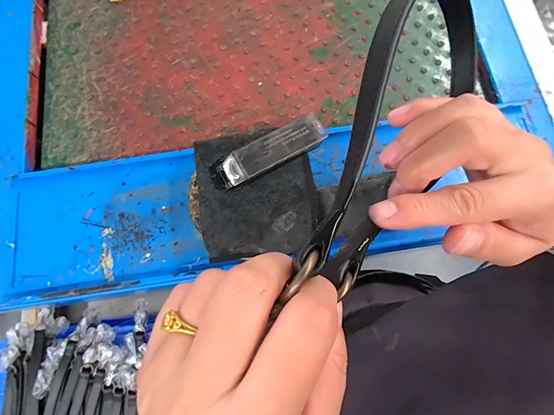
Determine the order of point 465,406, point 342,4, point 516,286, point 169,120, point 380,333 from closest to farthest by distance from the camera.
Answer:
point 465,406 < point 516,286 < point 380,333 < point 169,120 < point 342,4

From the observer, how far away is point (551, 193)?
0.418ft

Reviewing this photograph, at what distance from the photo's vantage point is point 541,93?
0.511m

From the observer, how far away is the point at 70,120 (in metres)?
0.535

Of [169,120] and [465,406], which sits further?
[169,120]

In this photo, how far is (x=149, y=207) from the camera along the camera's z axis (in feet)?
1.549

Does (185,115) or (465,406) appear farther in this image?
(185,115)

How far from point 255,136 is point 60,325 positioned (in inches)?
21.98

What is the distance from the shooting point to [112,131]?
1.736ft

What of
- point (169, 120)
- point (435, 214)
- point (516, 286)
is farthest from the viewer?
point (169, 120)

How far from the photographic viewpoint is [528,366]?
0.529ft

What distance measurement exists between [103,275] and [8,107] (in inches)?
13.93

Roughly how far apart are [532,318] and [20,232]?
24.69 inches

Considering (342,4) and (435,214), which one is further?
(342,4)

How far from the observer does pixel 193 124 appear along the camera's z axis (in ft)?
1.711

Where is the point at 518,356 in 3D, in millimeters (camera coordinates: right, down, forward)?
(136, 84, 167)

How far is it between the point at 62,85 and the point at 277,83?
39.8 cm

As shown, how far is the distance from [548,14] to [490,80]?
0.830 metres

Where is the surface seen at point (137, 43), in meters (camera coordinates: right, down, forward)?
(-0.267, -0.315, 0.572)

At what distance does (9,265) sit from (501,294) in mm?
616

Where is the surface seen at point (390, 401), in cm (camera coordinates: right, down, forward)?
(6.9, 11.8, 18.2)

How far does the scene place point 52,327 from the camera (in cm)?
59.5

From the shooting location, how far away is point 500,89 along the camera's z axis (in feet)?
1.673
